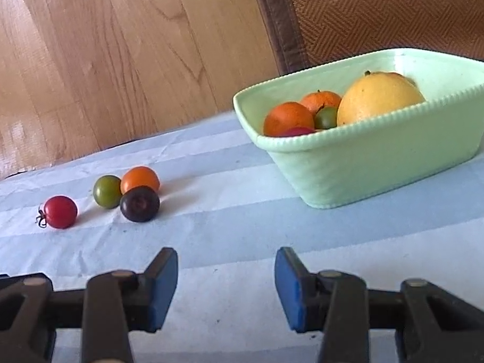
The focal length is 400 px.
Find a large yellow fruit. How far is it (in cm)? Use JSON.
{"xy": [376, 93], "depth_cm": 22.7}
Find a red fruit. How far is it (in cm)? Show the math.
Position in the image: (57, 214)
Opposite edges: (56, 228), (59, 195)
Size in pixels = √((59 - 56)² + (228 - 195)²) = 33 px
Actual size ≈ 2.8 cm
Distance from the camera = focal length × actual size / size in pixels = 400 × 2.8 / 33 = 33.9 cm
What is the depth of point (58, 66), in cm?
51.7
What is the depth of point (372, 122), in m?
0.191
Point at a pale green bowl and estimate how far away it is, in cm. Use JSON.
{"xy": [332, 168], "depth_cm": 20.9}
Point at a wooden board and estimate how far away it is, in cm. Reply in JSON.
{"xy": [51, 0], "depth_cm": 47.8}
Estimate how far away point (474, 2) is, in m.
0.390
